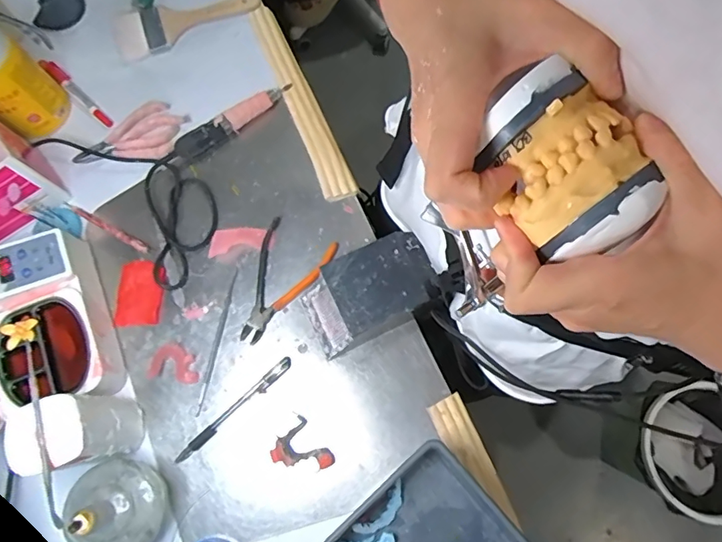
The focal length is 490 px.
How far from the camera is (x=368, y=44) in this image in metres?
1.59

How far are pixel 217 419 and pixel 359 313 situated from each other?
0.21 m

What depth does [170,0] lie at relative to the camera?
702mm

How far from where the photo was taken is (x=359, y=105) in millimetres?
1583

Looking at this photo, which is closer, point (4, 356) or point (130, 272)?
point (4, 356)

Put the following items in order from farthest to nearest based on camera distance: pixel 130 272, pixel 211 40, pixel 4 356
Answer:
1. pixel 211 40
2. pixel 130 272
3. pixel 4 356

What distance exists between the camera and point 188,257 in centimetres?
61.1

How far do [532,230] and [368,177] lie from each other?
4.068 feet

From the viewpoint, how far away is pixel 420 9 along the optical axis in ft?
0.82

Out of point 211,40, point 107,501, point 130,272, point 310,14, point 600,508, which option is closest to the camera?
point 107,501

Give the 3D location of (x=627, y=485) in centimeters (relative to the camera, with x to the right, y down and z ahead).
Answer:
(70.6, 56.7, 125.4)

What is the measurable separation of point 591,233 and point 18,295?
0.58 metres

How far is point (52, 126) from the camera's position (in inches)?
25.77

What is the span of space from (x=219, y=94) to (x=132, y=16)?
0.17 meters

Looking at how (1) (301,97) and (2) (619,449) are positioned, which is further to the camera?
(2) (619,449)

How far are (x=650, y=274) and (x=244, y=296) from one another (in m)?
0.47

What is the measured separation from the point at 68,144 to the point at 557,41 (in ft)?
2.03

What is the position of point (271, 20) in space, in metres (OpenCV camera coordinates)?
(-0.123, -0.351, 0.698)

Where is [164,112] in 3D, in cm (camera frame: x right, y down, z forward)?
(-25.8, -21.0, 67.0)

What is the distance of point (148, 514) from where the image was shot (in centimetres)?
49.7

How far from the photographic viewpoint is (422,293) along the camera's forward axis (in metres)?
0.51

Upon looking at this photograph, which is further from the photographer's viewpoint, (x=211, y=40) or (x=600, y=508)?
(x=600, y=508)

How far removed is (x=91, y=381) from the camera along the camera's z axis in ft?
1.73
